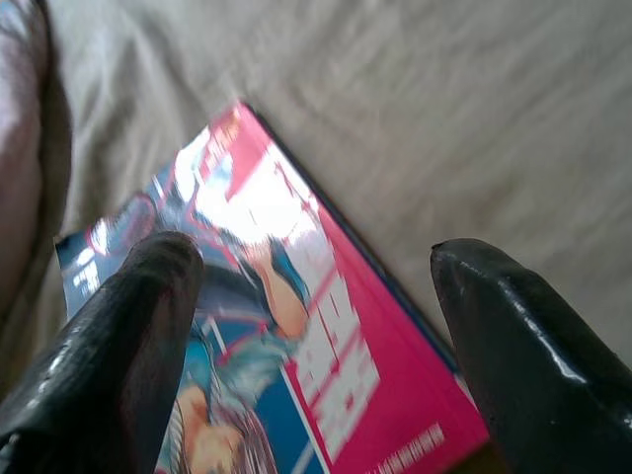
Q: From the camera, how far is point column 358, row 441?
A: Estimated at 4.9in.
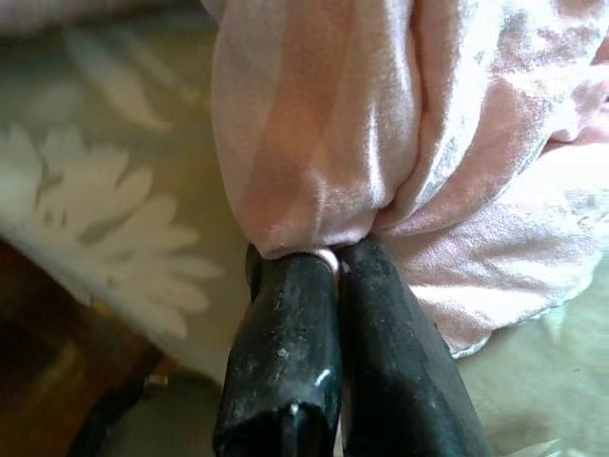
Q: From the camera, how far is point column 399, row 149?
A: Estimated at 2.7in.
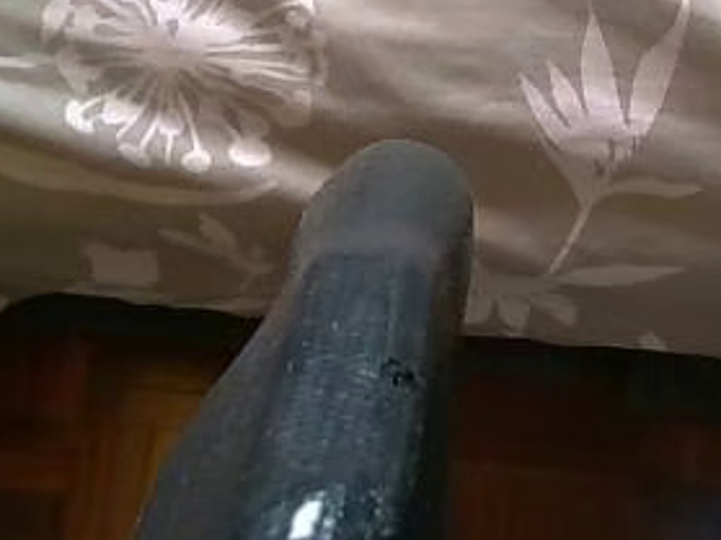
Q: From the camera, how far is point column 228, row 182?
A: Estimated at 12.5in.
